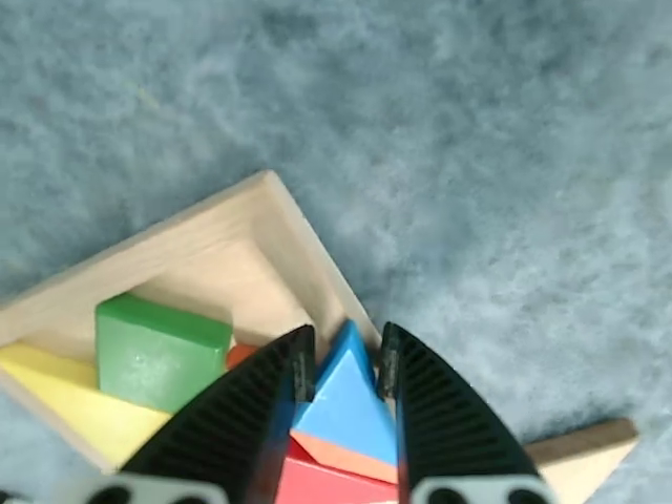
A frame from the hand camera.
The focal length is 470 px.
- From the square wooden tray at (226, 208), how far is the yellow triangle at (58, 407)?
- 9.8 cm
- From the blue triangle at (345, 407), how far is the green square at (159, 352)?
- 5.3 cm
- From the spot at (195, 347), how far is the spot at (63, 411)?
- 6.1 cm
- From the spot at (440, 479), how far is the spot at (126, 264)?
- 8.8 cm
